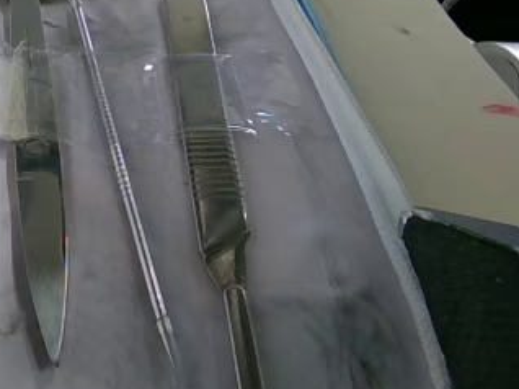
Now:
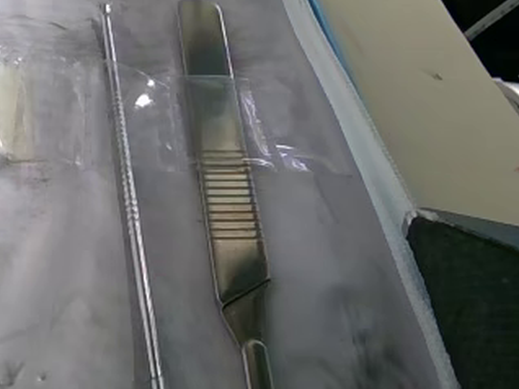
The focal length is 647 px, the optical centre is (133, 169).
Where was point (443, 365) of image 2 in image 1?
[413, 297]
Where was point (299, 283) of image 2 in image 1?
[279, 234]
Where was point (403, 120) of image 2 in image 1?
[382, 86]
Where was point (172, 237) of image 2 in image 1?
[159, 200]
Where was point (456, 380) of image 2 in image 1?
[425, 309]
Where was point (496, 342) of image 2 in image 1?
on the gripper
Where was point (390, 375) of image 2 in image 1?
[365, 309]
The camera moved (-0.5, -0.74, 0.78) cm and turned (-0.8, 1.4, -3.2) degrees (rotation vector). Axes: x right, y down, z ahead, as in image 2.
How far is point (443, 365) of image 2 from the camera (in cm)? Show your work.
Match in image 1: (413, 297)
Lens distortion: small
Corrected for the turn = (413, 297) rotated by (0.8, -1.4, 3.2) degrees = (386, 301)
Parallax in y = 301 − 365 = -64 px
Pixels from centre = 301 − 169 = 132 px
Depth = (focal length × move down − pixels from centre × move ahead) / parallax = (647 × (-0.74) − 132 × 0.78) / (-64) = (-478.78 − 102.96) / (-64) = -581.74 / (-64) = 9.1 cm
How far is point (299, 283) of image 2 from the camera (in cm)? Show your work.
Match in image 1: (279, 234)
Lens distortion: small
Corrected for the turn = (279, 234) rotated by (0.8, -1.4, 3.2) degrees = (259, 232)
Parallax in y = 232 − 283 = -51 px
Pixels from centre = 232 − 169 = 63 px
Depth = (focal length × move down − pixels from centre × move ahead) / parallax = (647 × (-0.74) − 63 × 0.78) / (-51) = (-478.78 − 49.14) / (-51) = -527.92 / (-51) = 10.4 cm
